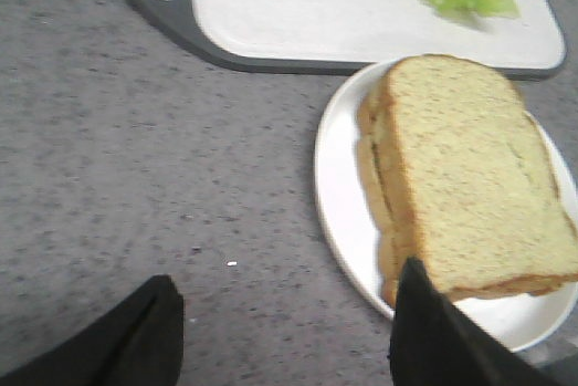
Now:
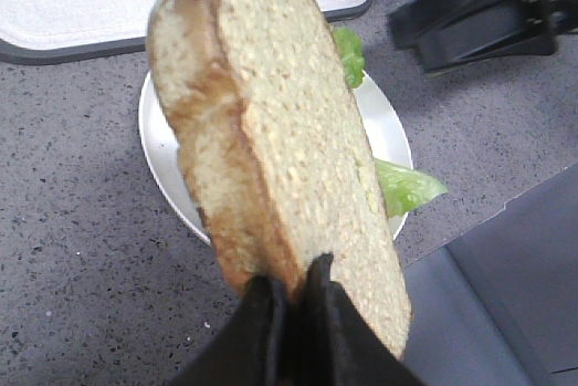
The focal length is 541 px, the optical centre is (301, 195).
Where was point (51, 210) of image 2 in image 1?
[218, 213]
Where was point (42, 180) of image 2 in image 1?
[216, 182]
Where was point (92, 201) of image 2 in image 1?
[256, 213]
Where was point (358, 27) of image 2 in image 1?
[545, 92]
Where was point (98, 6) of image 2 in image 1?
[299, 24]
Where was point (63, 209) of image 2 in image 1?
[229, 215]
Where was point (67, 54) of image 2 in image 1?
[263, 65]
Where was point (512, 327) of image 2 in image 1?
out of view
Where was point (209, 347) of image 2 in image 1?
on the gripper
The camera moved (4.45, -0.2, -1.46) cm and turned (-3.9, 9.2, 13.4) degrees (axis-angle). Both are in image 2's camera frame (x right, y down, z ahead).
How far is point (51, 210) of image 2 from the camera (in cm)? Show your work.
In image 1: (218, 213)
Lens distortion: small
With the camera's turn undone = (218, 213) rotated by (3.9, -9.2, -13.4) degrees = (129, 206)
Shift in x = 129 - 51 = 78 px
Pixels from centre = 129 - 301 = -172 px
Depth = (focal length * move right - pixels from centre * move ahead) / shift = (541 * 4.45 - (-172) * (-1.46)) / 78 = (2407.45 - 251.12) / 78 = 2156.33 / 78 = 27.6 cm
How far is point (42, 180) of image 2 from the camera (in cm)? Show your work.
In image 1: (216, 182)
Lens distortion: small
With the camera's turn undone = (216, 182) rotated by (3.9, -9.2, -13.4) degrees = (119, 175)
Shift in x = 119 - 42 = 77 px
Pixels from centre = 119 - 301 = -182 px
Depth = (focal length * move right - pixels from centre * move ahead) / shift = (541 * 4.45 - (-182) * (-1.46)) / 77 = (2407.45 - 265.72) / 77 = 2141.73 / 77 = 27.8 cm
